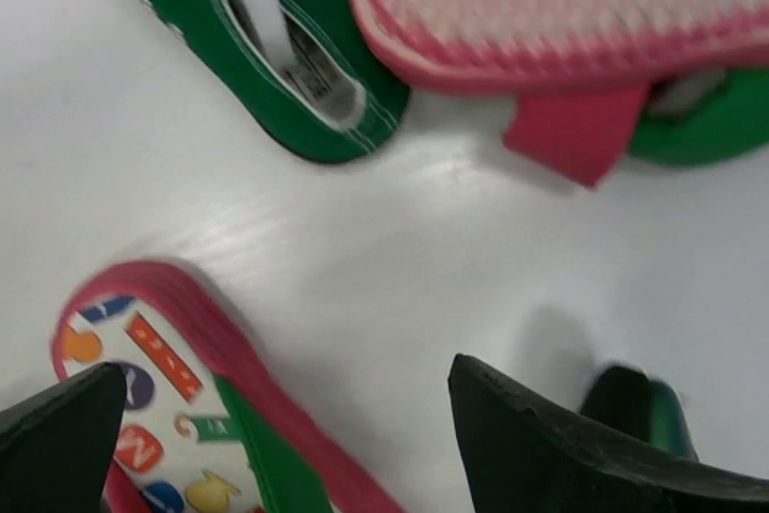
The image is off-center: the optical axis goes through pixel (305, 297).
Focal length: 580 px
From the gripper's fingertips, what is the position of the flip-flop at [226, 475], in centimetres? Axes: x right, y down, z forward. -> [-3.1, 6.2, 11.2]
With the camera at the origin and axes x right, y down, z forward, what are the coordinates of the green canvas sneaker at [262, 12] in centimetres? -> [-1.5, -10.1, 20.4]
